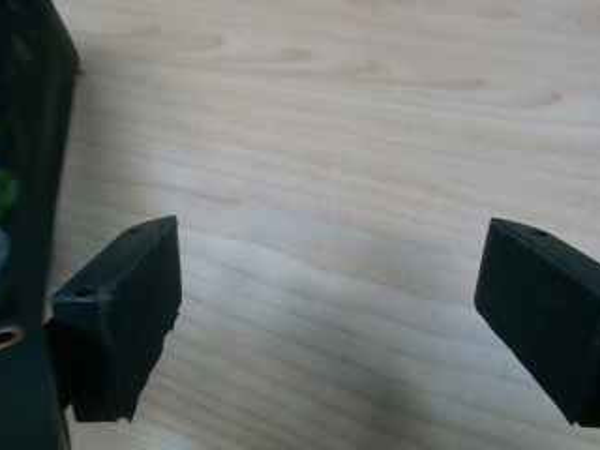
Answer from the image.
How far off is the spot at pixel (x=233, y=169) from whoever took this picture in m?
0.174 metres
What's the z-distance of the spot at pixel (x=471, y=248) from the camera in m?
0.151 metres
By what amount is the spot at pixel (x=389, y=195) deeper than the spot at pixel (x=396, y=330) in m?
0.027 metres
I want the one farther from the camera, the spot at pixel (x=390, y=319) or the spot at pixel (x=456, y=59).
the spot at pixel (x=456, y=59)
